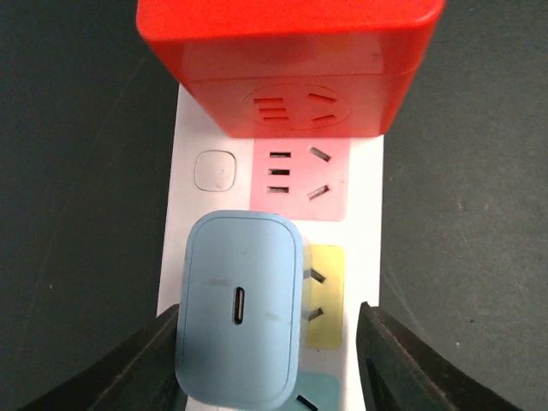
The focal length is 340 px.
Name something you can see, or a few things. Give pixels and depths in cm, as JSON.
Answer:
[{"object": "light-blue charger plug", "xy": [239, 313], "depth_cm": 7.6}]

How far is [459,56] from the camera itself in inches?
5.68

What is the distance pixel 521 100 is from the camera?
0.14m

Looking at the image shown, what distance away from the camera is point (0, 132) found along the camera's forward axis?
0.17 meters

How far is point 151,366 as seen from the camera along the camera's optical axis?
63mm

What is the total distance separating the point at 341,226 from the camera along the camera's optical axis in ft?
0.38

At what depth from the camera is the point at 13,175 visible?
0.550ft

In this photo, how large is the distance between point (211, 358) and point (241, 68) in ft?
0.21

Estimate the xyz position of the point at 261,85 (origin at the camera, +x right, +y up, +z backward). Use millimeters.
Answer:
(-3, 30, -82)

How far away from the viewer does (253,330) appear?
0.245 ft

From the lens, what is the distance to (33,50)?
0.574ft

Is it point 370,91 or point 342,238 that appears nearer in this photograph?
point 370,91

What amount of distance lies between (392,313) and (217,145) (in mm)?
97

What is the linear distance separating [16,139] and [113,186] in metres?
0.06

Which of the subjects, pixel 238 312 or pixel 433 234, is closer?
pixel 238 312

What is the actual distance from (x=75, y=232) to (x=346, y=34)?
0.15 meters

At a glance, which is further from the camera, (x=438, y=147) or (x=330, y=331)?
(x=438, y=147)

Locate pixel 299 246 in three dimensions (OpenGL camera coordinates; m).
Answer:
(0.005, -0.009, -0.076)
